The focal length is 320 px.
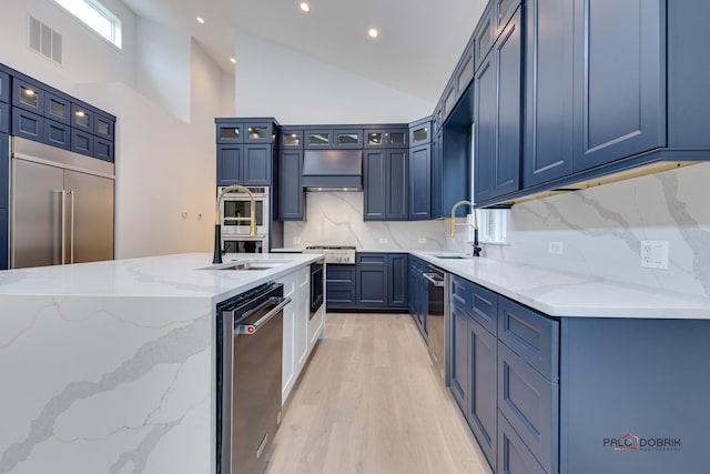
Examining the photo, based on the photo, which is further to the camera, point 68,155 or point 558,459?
point 68,155

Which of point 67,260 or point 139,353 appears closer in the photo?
point 139,353

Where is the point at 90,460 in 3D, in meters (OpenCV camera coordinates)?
(-0.86, 0.73, 1.05)

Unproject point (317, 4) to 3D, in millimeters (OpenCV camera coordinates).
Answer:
(-440, -2744, 3818)

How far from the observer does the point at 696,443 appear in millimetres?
907

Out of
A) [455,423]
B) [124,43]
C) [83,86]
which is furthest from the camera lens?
[124,43]

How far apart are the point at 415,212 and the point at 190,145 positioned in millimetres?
4495

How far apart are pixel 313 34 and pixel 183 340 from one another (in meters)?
4.72

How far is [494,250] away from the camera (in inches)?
113

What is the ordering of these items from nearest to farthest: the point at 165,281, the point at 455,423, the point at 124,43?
the point at 165,281 → the point at 455,423 → the point at 124,43

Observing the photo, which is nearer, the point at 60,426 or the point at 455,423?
the point at 60,426

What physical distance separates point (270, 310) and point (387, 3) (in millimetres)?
3403

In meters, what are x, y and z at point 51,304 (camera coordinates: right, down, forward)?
(-1.01, 0.22, 1.07)

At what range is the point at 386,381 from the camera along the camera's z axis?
2.51m

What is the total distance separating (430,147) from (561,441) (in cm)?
392

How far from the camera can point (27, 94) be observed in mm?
3213

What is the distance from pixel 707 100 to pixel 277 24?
5091mm

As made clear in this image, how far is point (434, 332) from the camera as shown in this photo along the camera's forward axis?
2.65 m

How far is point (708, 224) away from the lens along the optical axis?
1.07m

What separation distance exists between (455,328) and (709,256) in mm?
1292

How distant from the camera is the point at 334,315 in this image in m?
4.56

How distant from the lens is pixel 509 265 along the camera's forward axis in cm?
225

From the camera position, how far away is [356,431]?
1.86m
